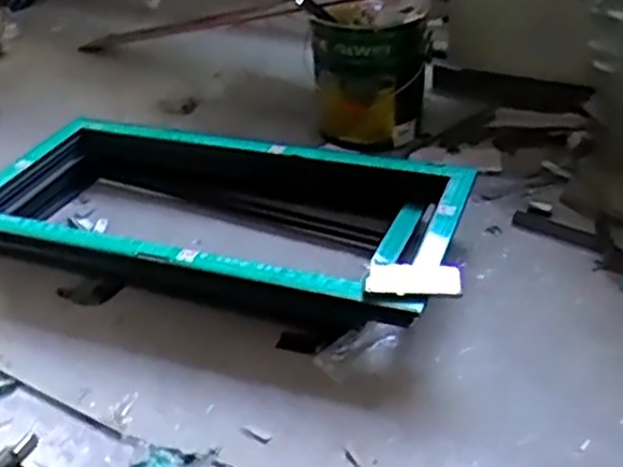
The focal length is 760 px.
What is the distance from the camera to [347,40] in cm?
177.8

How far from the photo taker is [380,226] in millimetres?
1651

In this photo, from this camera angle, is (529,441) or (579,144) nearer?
(529,441)

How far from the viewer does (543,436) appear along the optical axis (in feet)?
3.836

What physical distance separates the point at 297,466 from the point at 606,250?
795 mm

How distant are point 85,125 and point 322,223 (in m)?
0.662

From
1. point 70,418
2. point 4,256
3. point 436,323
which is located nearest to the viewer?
point 70,418

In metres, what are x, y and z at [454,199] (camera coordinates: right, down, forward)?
(0.279, -0.066, 1.483)

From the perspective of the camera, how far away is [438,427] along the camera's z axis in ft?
3.906

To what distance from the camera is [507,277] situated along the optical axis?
1.475 metres

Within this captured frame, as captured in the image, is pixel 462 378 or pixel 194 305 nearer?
pixel 462 378

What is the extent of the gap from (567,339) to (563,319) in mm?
51

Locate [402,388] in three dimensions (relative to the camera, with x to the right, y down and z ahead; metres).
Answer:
(0.151, 0.256, 1.253)

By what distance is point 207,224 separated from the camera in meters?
1.727

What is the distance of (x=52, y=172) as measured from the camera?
1819 millimetres

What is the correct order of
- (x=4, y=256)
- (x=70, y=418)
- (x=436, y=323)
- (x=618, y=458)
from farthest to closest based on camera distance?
(x=4, y=256), (x=436, y=323), (x=70, y=418), (x=618, y=458)

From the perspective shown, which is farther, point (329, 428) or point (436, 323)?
point (436, 323)

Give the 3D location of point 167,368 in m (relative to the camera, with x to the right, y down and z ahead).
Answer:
(-0.253, 0.237, 1.336)

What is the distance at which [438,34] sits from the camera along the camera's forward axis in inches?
92.80

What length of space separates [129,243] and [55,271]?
0.944ft

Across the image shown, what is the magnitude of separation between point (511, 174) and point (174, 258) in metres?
0.836

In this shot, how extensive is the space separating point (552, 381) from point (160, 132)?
1.068 meters

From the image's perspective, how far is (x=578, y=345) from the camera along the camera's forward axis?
1.293 metres
